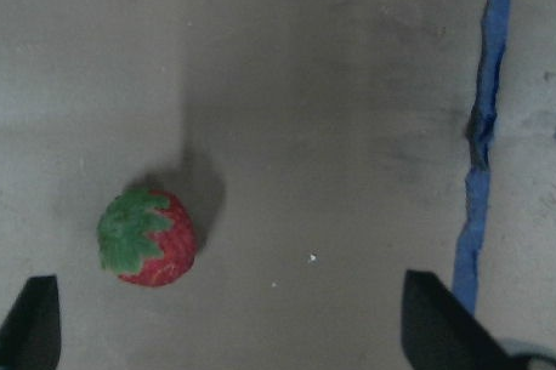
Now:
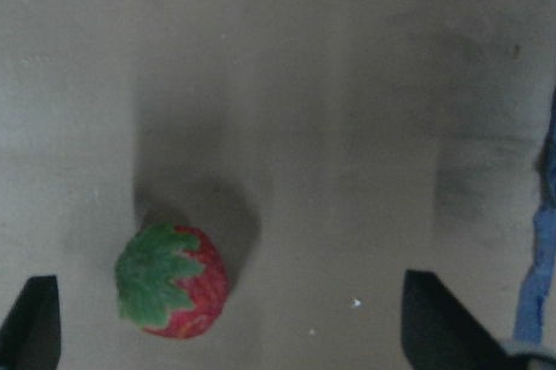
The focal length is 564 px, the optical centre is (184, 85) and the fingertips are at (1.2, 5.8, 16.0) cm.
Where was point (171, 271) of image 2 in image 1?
[144, 226]
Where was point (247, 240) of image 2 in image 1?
[214, 203]
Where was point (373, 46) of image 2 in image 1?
[319, 31]
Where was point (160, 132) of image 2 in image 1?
[136, 109]
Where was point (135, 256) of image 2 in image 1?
[113, 214]
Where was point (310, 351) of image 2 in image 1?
[272, 302]
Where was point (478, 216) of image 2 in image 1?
[417, 179]
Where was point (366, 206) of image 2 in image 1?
[318, 171]
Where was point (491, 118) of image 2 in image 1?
[424, 92]
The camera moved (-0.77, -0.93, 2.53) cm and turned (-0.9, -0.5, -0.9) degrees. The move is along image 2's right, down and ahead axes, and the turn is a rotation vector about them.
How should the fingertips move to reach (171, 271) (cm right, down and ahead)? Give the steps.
Match in image 1: (144, 226)
Lens distortion: small
With the camera's turn undone = (144, 226) rotated by (0.9, 0.5, 0.9) degrees = (147, 216)
Parallax in y = 216 - 271 = -55 px
Pixels from centre = 216 - 85 = 131 px
Depth = (focal length · move down - pixels from centre · move ahead) / parallax = (564 · (-0.93) - 131 · 2.53) / (-55) = (-524.52 - 331.43) / (-55) = -855.95 / (-55) = 15.6 cm
Right of the camera = (x - centre x) · depth / focal length = (171 - 184) · 15.6 / 564 = -0.4 cm
Down from the camera = (y - centre y) · depth / focal length = (271 - 85) · 15.6 / 564 = 5.1 cm
From the fingertips = (right, down, depth) - fingertips = (-0.4, 5.1, 15.6) - (1.2, 5.8, 16.0) = (-1.6, -0.7, -0.4) cm
If I closed now, would that point be between the fingertips? yes
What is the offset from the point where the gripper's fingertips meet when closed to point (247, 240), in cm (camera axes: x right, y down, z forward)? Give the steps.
Match in image 1: (214, 203)
Lens distortion: small
With the camera's turn undone = (214, 203) rotated by (0.9, 0.5, 0.9) degrees = (217, 194)
Parallax in y = 194 - 240 = -46 px
Pixels from centre = 194 - 85 = 109 px
Depth = (focal length · move down - pixels from centre · move ahead) / parallax = (564 · (-0.93) - 109 · 2.53) / (-46) = (-524.52 - 275.77) / (-46) = -800.29 / (-46) = 17.4 cm
Right of the camera = (x - centre x) · depth / focal length = (247 - 184) · 17.4 / 564 = 1.9 cm
Down from the camera = (y - centre y) · depth / focal length = (240 - 85) · 17.4 / 564 = 4.8 cm
From the fingertips = (right, down, depth) - fingertips = (1.9, 4.8, 17.4) - (1.2, 5.8, 16.0) = (0.7, -1.0, 1.4) cm
If I closed now, would that point be between the fingertips? maybe
